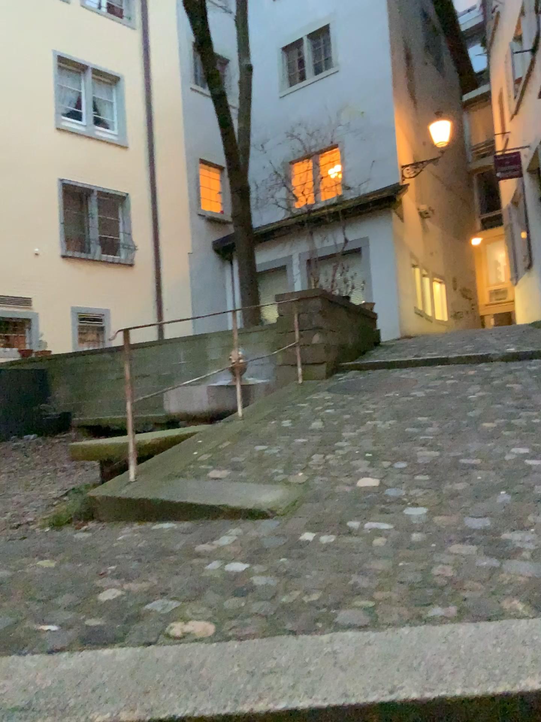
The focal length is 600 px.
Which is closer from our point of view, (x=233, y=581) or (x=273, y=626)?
(x=273, y=626)

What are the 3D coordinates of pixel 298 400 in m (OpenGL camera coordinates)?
(0.23, -0.37, -4.61)

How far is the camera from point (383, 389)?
4609mm

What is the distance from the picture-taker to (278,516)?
2504 millimetres

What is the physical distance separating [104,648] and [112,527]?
44.0 inches

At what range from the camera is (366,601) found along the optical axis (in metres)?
1.73

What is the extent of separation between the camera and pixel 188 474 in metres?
3.16

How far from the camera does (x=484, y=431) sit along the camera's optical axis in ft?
10.9

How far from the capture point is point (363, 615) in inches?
64.9

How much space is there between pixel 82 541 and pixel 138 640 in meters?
0.99

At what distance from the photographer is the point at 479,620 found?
159 cm

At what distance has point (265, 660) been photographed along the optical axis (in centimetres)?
144

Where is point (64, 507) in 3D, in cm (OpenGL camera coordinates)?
(-103, -78, -300)

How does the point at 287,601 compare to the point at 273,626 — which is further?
the point at 287,601

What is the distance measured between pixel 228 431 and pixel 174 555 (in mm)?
1755

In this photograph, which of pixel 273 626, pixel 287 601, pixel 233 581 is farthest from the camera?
pixel 233 581

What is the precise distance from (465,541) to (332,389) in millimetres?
2778

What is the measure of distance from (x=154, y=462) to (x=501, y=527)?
1.99 meters

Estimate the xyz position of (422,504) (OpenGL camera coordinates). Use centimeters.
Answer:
(63, -62, -245)

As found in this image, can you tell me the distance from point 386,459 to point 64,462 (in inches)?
108

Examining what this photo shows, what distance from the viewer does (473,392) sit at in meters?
4.19

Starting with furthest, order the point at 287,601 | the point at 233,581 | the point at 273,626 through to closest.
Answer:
1. the point at 233,581
2. the point at 287,601
3. the point at 273,626
